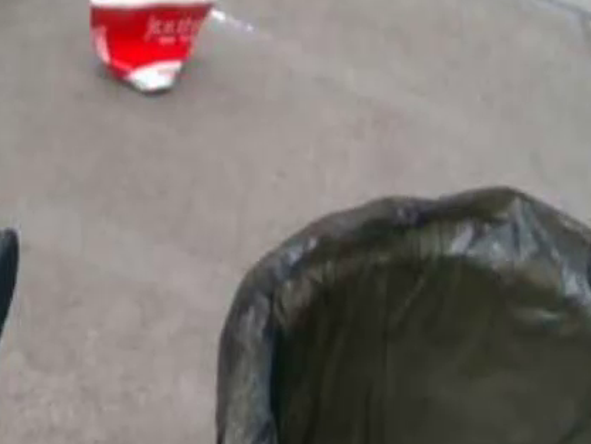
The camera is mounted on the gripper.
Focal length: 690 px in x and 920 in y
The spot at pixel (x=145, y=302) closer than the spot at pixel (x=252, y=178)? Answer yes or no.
yes
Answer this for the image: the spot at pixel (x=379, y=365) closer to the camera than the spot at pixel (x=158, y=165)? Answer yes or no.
yes
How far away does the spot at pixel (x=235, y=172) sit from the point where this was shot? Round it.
It's roughly 74 centimeters from the lens.
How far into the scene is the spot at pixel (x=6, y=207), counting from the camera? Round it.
61 centimeters, roughly.
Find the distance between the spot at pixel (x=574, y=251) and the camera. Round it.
I'd say 33 centimeters.
